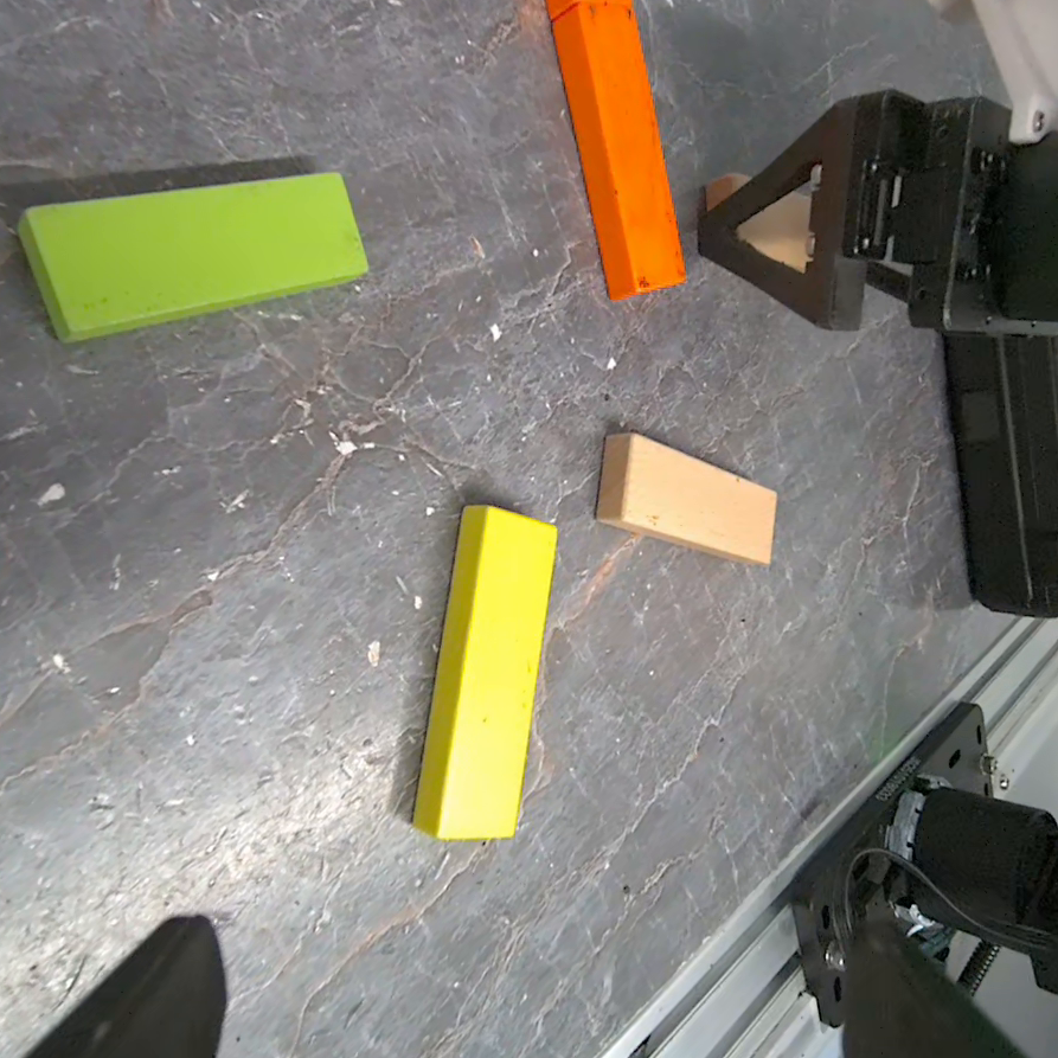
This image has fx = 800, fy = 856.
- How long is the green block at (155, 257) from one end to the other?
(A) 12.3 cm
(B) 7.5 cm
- B
